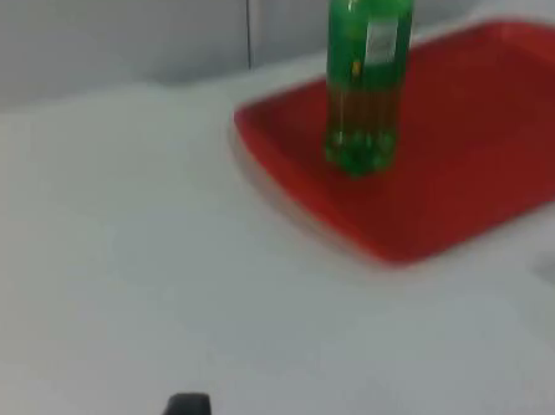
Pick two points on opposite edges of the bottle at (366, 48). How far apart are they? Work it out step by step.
Real size ≈ 6.0 cm
Opposite edges: (328, 46), (407, 51)
Apparent size = sqrt((407 - 328)^2 + (51 - 46)^2) = 79 px
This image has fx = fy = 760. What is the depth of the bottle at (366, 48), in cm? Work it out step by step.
Depth = focal length * real size / apparent size = 760 * 6.0 / 79 = 57.7 cm
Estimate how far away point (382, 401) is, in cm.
49.1
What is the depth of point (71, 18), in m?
0.73
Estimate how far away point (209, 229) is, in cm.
62.4
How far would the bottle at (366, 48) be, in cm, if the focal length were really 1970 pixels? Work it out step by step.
Depth = focal length * real size / apparent size = 1970 * 6.0 / 79 = 149.6 cm
